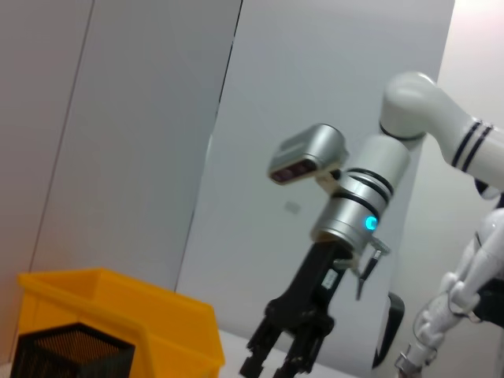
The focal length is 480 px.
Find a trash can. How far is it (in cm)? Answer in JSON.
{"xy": [118, 316], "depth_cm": 49.1}
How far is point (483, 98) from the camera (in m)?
2.357
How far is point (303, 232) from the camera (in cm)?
91.4
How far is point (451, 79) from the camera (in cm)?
240.2
